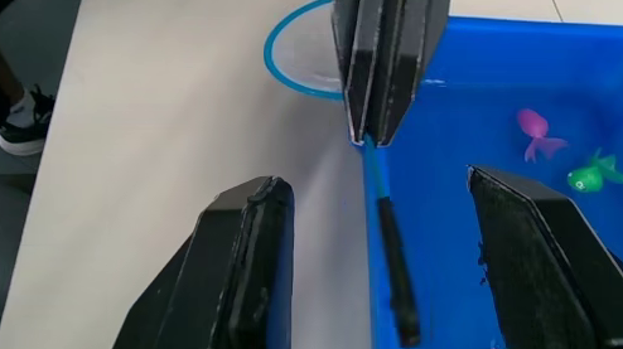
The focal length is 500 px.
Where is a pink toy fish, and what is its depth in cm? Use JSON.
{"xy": [532, 124], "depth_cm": 31.8}
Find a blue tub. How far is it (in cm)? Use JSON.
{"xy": [608, 86], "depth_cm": 33.5}
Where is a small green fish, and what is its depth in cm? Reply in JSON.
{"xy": [585, 178], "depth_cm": 30.5}
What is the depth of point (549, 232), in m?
0.068
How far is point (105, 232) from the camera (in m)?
0.282
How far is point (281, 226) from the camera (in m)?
0.075
